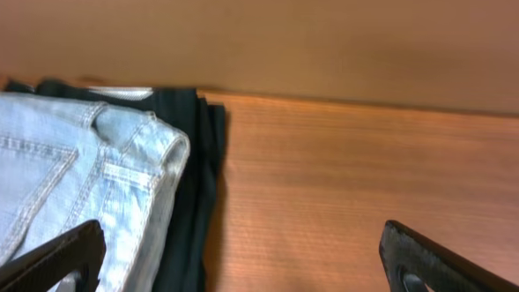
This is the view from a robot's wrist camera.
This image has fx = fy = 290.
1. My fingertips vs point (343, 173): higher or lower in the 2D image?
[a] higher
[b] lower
b
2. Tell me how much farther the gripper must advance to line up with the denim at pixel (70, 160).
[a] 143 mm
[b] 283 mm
a
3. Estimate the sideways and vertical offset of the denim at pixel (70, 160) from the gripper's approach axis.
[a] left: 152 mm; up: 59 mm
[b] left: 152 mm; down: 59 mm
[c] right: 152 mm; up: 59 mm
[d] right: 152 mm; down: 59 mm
b
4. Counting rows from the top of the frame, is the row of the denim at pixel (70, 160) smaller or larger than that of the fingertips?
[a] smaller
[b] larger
a
